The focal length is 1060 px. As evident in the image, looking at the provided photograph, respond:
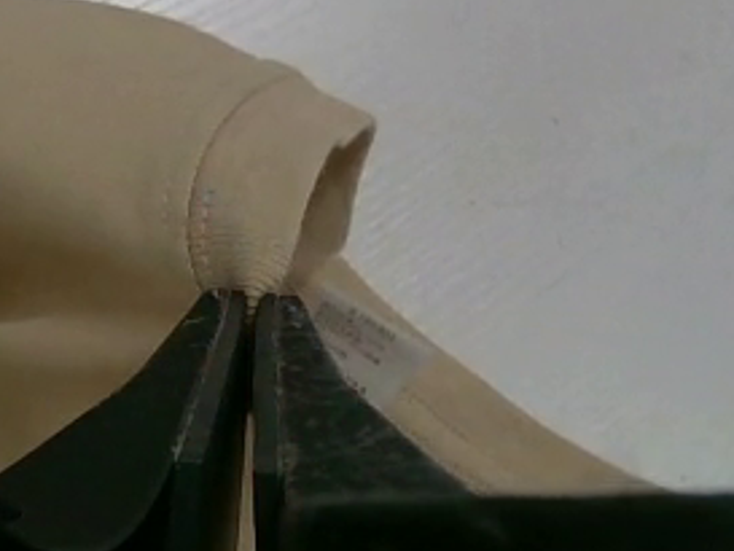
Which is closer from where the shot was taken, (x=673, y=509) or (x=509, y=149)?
(x=673, y=509)

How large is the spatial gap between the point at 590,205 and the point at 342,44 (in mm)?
84

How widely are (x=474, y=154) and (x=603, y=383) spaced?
0.073 m

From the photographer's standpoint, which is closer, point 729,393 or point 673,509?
point 673,509

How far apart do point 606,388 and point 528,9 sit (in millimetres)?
109

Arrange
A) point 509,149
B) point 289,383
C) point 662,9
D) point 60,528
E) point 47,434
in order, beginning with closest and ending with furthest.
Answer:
point 60,528 < point 289,383 < point 47,434 < point 509,149 < point 662,9

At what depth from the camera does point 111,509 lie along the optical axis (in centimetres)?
7.5

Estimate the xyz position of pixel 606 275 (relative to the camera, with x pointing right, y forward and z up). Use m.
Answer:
(0.067, 0.302, 0.000)

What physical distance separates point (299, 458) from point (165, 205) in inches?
3.31

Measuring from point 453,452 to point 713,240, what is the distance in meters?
0.111

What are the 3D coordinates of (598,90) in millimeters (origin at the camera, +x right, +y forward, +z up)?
(66, 306, 54)

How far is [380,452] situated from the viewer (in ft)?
0.293

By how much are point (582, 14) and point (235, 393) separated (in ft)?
0.730

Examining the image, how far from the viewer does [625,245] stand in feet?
1.000

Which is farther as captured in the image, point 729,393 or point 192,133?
point 729,393

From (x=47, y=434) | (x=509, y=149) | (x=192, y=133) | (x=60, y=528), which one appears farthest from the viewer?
(x=509, y=149)

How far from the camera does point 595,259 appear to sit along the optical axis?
301mm

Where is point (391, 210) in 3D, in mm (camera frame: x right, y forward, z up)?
(6, 279, 17)

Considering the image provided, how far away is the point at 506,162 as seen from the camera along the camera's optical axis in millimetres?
293

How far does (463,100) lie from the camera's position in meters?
0.290

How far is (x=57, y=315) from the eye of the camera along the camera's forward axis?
0.204 metres

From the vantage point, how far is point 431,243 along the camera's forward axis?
28.3 centimetres

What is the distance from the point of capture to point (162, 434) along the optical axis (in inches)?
3.64
